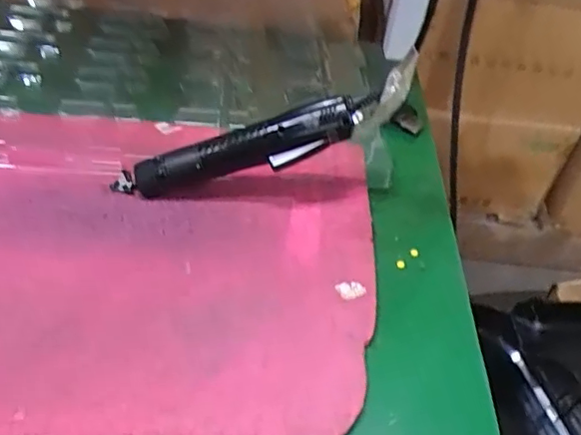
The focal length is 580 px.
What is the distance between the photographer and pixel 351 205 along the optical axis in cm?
54.5

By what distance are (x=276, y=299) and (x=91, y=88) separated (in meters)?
0.362

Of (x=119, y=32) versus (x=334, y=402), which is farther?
(x=119, y=32)

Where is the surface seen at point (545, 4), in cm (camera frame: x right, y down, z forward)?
(51.5, -43.0, 117.9)

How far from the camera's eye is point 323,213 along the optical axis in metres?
0.538

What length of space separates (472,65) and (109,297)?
0.956 metres

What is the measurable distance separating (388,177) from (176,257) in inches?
8.98

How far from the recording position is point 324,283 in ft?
1.557

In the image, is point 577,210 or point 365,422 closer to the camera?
point 365,422

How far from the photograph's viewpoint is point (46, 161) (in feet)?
1.797

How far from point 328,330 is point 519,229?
121.4cm

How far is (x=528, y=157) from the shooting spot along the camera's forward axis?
1.363 metres

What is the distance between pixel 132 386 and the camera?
0.394 metres

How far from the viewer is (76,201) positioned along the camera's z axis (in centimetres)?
52.0

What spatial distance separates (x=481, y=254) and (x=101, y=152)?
124.6cm

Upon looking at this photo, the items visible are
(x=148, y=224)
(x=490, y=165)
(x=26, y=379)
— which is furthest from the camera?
(x=490, y=165)

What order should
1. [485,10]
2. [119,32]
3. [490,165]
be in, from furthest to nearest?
[490,165], [485,10], [119,32]

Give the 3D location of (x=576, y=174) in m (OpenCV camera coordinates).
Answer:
(0.680, -0.103, 1.389)

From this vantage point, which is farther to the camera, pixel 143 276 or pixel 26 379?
pixel 143 276

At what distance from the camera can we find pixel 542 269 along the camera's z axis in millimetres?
1608

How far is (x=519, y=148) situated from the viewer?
1.345 metres

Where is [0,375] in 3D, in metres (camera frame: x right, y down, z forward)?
(-0.195, 0.107, 0.393)

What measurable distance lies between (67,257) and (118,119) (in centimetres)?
18.8
